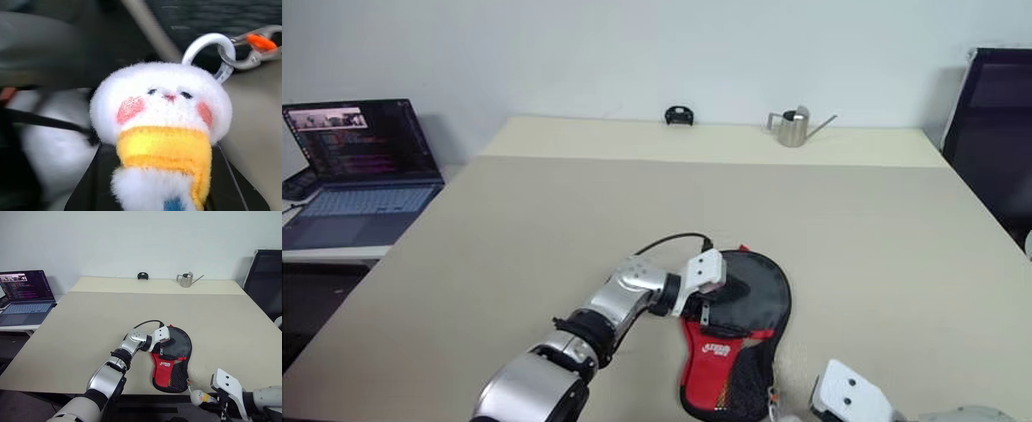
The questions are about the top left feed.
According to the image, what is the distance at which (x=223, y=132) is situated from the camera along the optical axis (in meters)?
0.080

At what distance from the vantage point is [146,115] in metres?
0.067

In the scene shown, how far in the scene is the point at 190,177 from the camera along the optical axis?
61 mm

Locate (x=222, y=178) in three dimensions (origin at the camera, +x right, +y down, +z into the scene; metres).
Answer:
(0.018, 0.016, 0.068)

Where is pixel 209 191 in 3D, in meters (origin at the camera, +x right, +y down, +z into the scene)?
(0.015, 0.018, 0.064)

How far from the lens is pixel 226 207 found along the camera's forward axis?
6.1 centimetres

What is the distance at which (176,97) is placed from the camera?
0.236ft

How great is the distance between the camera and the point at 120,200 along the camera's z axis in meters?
0.061

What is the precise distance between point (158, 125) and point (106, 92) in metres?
0.023

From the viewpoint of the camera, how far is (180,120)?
6.6 cm

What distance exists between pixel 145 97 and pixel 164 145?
15mm

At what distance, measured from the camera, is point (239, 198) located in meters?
0.064

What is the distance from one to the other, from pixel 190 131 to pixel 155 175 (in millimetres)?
12

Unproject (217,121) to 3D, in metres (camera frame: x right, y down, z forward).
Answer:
(0.019, 0.004, 0.077)

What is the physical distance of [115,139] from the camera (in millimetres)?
72
